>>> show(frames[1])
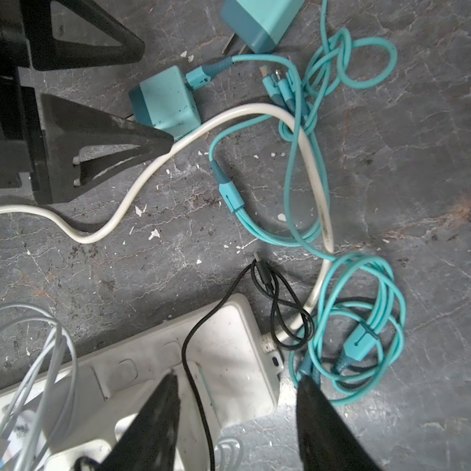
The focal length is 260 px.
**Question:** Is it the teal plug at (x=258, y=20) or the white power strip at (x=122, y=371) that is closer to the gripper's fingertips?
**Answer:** white power strip

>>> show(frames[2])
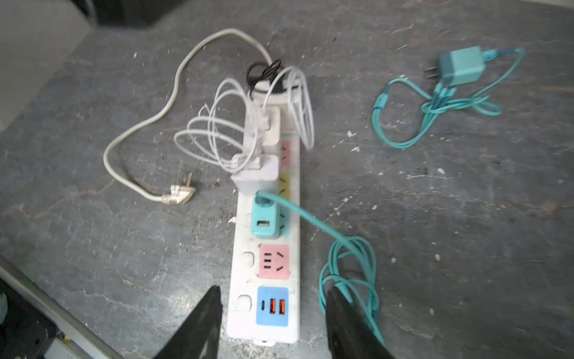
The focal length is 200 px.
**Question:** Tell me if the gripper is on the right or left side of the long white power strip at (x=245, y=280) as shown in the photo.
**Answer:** right

